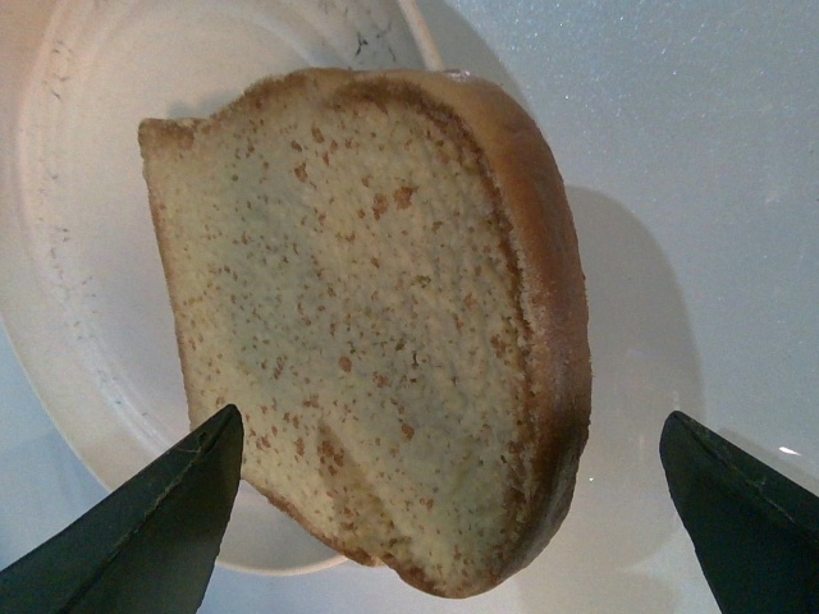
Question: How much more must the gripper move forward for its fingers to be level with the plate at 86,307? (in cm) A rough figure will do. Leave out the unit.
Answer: 11

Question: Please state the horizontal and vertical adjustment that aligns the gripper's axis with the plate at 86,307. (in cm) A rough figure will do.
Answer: 15 left, 4 down

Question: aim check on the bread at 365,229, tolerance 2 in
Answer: Yes.

